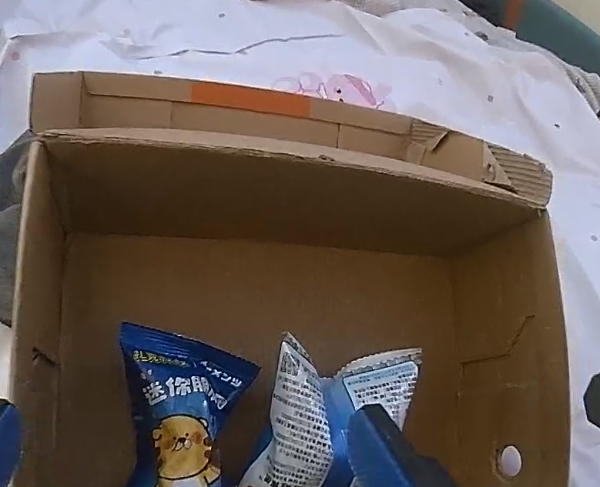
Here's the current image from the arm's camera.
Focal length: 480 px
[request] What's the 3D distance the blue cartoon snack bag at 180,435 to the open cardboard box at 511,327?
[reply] 21.4 centimetres
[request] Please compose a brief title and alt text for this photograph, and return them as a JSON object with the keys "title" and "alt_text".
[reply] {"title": "Snack Packets in a Cardboard Box", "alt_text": "An open brown cardboard box on a white printed cloth, holding small blue and white packets, one of which shows a yellow cartoon animal."}
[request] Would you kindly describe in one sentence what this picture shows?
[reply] The picture shows an open brown cardboard box resting on a white printed cloth, with small blue and white packets inside it and blue gripper parts visible at the lower edge.
